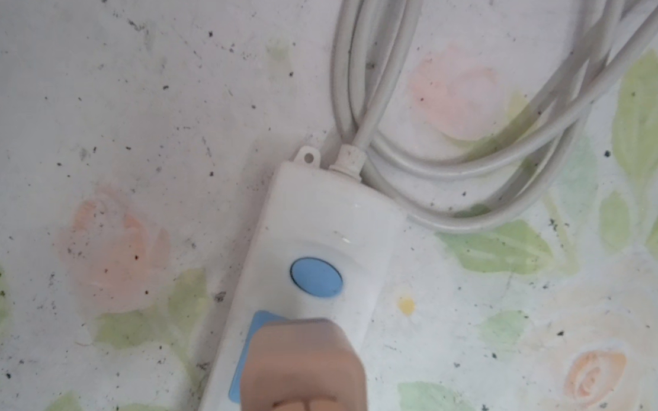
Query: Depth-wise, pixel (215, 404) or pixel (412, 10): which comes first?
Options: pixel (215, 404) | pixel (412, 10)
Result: pixel (215, 404)
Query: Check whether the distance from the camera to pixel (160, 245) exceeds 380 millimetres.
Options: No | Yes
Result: No
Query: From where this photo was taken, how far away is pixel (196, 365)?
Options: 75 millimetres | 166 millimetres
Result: 166 millimetres
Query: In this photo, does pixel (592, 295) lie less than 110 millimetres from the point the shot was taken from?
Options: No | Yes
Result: No
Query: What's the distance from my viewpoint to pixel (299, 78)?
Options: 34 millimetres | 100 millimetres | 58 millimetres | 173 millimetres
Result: 173 millimetres
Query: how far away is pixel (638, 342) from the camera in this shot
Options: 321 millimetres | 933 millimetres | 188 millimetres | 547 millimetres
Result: 188 millimetres
